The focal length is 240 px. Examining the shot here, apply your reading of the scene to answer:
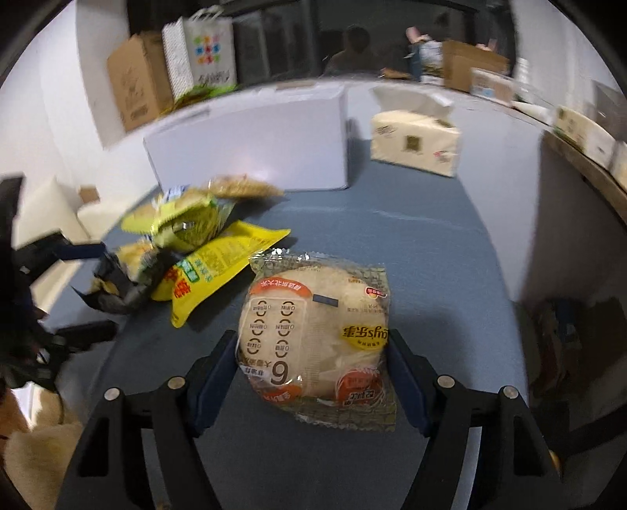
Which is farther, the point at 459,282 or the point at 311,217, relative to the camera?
the point at 311,217

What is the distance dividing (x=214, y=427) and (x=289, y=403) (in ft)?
0.227

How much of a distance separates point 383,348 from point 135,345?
197mm

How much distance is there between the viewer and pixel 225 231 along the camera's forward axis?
245mm

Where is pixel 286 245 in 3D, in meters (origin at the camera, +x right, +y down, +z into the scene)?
(-0.021, -0.024, 0.225)

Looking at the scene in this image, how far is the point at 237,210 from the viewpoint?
0.282 meters

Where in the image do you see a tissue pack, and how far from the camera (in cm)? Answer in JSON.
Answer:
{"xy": [415, 141], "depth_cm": 28.6}

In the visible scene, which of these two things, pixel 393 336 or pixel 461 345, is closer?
pixel 393 336

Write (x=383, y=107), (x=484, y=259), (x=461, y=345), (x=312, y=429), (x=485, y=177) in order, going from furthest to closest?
(x=485, y=177)
(x=383, y=107)
(x=484, y=259)
(x=461, y=345)
(x=312, y=429)

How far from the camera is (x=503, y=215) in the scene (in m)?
0.454

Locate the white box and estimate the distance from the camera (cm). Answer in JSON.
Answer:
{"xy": [251, 144], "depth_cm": 25.6}

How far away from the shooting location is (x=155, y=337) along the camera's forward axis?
0.550ft

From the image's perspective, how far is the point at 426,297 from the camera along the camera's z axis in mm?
169

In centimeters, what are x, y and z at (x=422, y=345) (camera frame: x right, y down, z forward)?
(7.6, 5.0, 14.3)

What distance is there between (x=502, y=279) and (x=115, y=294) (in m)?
0.335

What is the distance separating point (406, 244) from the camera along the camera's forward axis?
0.209 meters

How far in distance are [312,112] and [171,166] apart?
216mm

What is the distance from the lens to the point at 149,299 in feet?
0.646

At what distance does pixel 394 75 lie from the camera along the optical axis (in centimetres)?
51.7

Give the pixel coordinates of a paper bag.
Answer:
[203, 50]
